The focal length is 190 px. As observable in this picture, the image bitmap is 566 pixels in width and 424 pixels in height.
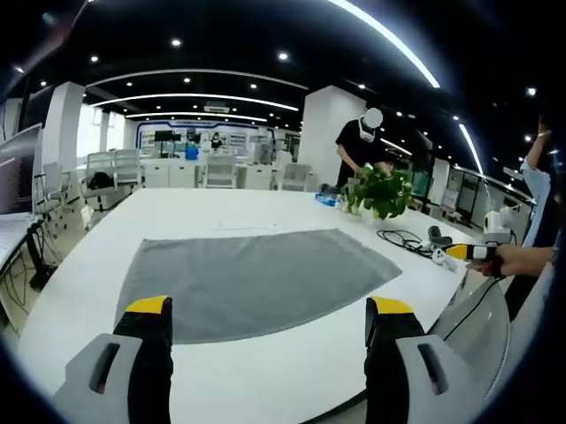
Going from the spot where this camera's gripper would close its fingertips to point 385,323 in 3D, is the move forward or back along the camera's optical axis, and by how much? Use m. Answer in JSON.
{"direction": "back", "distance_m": 0.051}

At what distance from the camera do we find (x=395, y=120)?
3.82 meters

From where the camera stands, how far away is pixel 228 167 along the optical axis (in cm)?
275.2

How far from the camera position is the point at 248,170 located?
2850 mm

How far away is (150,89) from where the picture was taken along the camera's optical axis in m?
3.38

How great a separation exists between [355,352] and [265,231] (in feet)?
1.54

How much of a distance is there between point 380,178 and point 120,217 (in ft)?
3.73

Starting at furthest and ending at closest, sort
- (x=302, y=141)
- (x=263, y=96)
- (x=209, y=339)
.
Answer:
(x=263, y=96) > (x=302, y=141) > (x=209, y=339)

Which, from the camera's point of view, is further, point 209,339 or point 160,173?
point 160,173

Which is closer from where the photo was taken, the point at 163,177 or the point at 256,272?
the point at 256,272

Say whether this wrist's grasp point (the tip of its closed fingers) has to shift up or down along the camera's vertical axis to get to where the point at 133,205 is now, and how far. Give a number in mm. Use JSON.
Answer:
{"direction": "up", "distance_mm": 95}

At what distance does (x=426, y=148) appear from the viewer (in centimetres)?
153.0

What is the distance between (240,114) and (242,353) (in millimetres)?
6806

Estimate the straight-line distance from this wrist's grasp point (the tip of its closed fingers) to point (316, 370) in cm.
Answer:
19.5

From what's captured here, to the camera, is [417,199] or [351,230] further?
[417,199]

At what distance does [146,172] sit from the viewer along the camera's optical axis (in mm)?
2244

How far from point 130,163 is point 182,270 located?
2.71 m

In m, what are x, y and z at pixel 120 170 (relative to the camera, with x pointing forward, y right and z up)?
(1.962, -2.276, 0.655)

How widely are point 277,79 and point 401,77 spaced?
2.67 meters

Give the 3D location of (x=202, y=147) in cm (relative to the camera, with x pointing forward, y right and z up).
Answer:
(317.2, -141.1, 126.0)

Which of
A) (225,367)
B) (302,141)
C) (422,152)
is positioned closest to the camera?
(225,367)

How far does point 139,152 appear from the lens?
6.870ft

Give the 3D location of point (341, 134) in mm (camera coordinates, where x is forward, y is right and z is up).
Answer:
(1684, 648, 807)

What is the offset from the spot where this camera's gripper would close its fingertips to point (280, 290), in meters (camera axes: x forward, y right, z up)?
(0.242, 0.010, -0.105)

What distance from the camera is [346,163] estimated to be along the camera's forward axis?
1.76 metres

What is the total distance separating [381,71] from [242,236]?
146.34 inches

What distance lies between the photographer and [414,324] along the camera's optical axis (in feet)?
0.21
